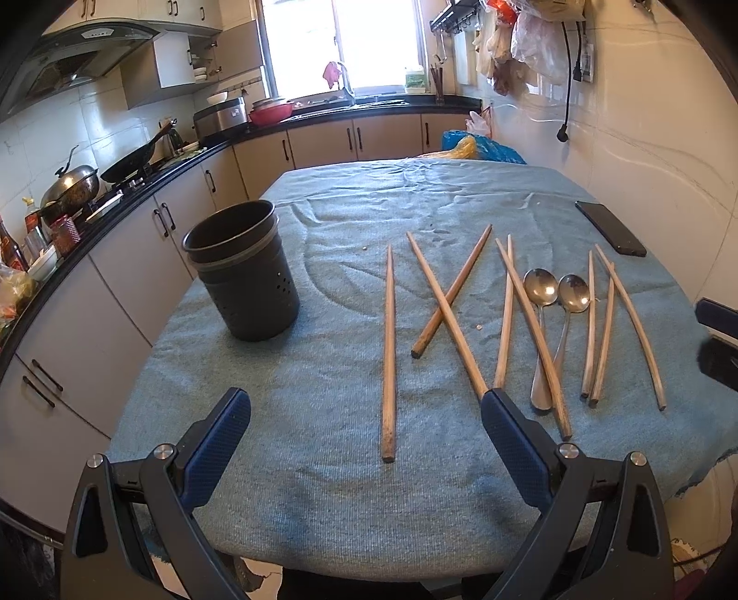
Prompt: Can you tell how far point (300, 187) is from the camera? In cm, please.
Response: ~51.9 cm

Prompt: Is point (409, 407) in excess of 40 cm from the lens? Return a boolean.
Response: False

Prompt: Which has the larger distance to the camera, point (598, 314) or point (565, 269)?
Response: Point (565, 269)

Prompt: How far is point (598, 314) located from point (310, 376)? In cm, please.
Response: ~27.9 cm

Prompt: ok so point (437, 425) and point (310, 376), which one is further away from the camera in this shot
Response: Point (310, 376)

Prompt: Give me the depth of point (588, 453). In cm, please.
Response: ~12.8 cm

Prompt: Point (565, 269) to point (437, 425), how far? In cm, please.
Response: ~24.3 cm

